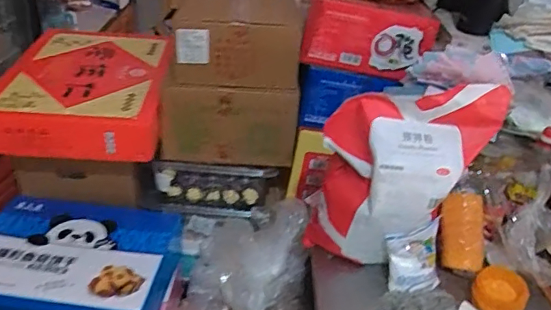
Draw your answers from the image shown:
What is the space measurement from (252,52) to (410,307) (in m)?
0.571

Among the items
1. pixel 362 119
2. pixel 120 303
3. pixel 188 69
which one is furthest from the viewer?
pixel 188 69

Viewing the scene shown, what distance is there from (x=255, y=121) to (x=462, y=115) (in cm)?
44.6

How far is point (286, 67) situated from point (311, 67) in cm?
5.3

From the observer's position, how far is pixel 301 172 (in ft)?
3.759

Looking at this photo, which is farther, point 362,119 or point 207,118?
point 207,118

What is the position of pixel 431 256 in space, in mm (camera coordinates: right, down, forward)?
(276, 180, 897)

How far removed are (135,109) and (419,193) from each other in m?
0.593

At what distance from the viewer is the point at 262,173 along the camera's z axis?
1.150 m

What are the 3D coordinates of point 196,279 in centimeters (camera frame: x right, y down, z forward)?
(-17.4, 27.5, 109.3)

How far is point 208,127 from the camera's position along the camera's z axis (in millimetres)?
1090

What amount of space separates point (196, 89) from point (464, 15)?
0.568 meters

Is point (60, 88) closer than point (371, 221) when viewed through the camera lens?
No

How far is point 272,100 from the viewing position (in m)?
1.079

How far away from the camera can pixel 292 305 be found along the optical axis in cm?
115.1

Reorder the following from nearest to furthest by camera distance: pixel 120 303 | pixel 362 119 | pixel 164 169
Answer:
pixel 362 119
pixel 120 303
pixel 164 169

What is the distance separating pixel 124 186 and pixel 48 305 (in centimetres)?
31.1

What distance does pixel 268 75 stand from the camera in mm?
1052

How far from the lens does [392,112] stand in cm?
79.4

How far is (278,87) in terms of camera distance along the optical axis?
1070 millimetres

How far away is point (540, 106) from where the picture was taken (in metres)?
1.141

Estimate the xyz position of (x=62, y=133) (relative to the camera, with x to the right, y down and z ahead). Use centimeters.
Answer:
(-42.5, -4.3, 97.6)

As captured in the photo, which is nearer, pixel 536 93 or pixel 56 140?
pixel 56 140
